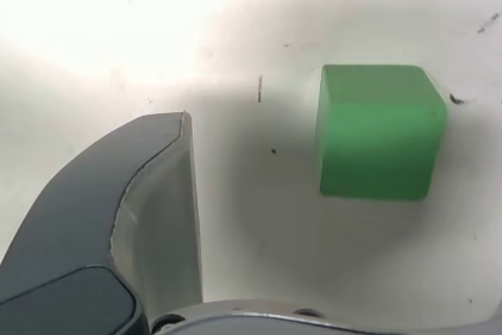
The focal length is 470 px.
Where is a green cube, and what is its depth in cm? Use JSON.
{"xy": [378, 130], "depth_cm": 16.1}
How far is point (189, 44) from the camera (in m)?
0.202
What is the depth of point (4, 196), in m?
0.268
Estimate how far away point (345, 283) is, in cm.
25.7
